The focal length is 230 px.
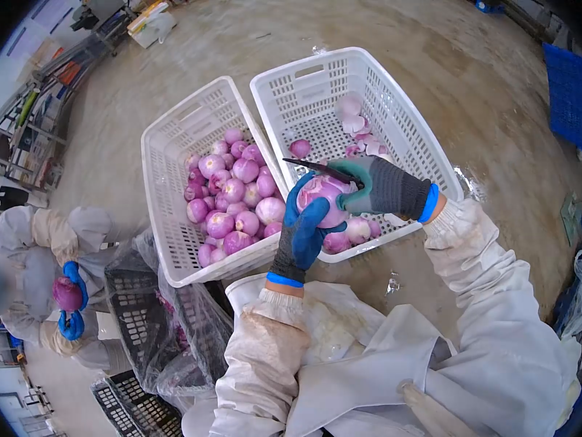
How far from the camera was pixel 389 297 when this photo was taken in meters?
0.740

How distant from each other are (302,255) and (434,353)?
24.1cm

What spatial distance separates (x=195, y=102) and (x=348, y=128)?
24.15 inches

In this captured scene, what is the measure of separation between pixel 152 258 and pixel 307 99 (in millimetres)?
805

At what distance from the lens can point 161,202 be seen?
667 mm

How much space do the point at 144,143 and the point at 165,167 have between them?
13.8cm

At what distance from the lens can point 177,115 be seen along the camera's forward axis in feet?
2.355

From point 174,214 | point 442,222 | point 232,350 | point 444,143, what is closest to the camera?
point 442,222

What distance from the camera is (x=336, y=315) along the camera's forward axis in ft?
1.297

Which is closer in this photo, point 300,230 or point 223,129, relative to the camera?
point 300,230

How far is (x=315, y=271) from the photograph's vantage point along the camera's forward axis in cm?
78.0

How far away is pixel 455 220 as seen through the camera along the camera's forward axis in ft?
0.737

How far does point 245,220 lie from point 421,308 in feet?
2.564

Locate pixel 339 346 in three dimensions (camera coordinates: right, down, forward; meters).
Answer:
(0.082, 0.216, 0.331)

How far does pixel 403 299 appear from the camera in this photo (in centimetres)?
75.9

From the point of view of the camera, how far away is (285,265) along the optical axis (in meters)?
0.321

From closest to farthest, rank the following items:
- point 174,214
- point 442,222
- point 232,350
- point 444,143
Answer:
point 442,222, point 232,350, point 174,214, point 444,143

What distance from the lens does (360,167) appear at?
0.907 feet

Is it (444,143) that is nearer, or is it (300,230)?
(300,230)

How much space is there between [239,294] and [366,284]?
1.773 ft

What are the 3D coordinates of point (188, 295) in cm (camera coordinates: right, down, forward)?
(-31.4, 23.1, 60.1)

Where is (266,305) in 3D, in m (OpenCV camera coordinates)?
(-0.034, 0.119, 0.290)

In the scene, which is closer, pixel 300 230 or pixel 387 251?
pixel 300 230
